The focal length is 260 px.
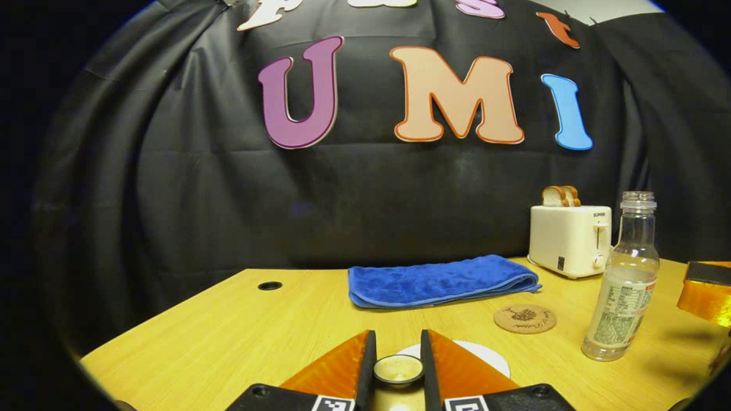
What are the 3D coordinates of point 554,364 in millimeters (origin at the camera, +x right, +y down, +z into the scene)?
(177, 173, 142)

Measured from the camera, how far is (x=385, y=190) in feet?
1.976

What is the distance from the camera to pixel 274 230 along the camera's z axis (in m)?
0.642

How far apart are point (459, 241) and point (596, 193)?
0.477 meters

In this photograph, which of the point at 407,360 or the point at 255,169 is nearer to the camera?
the point at 407,360

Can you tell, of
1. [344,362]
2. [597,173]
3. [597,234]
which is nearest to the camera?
[344,362]

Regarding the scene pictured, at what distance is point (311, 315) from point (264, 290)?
0.175 meters

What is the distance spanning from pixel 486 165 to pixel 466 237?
213mm

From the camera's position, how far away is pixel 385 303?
35.5 cm

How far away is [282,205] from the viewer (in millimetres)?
636

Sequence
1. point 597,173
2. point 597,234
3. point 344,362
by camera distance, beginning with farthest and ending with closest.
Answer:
point 597,173 → point 597,234 → point 344,362

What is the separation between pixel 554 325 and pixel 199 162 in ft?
2.791

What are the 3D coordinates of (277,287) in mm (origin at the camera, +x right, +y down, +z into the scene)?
(-193, 193, 489)

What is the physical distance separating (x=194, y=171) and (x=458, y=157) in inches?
27.63

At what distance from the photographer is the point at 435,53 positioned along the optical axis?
0.548m

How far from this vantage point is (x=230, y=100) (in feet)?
1.977

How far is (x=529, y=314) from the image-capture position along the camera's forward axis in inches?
10.25

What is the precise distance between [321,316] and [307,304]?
6.0 cm

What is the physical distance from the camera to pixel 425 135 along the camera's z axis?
22.42 inches

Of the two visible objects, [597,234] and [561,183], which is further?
[561,183]

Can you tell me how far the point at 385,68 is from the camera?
1.888 ft

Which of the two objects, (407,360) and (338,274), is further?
(338,274)

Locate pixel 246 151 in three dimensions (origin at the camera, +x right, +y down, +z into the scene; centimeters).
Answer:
(-32.9, -16.9, 62.1)
